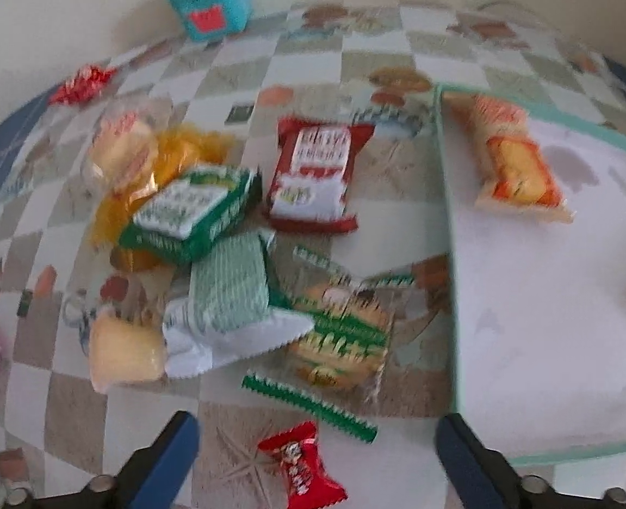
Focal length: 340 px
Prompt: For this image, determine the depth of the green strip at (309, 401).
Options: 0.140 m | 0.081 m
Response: 0.140 m

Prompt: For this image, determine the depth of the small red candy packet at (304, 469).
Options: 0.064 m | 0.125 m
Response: 0.125 m

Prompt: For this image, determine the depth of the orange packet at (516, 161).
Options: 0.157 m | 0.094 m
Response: 0.157 m

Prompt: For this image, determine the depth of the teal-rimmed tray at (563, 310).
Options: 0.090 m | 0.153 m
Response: 0.153 m

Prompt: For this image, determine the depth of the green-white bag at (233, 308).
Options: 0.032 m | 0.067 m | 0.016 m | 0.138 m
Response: 0.138 m

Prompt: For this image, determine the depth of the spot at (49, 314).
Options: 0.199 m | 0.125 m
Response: 0.199 m

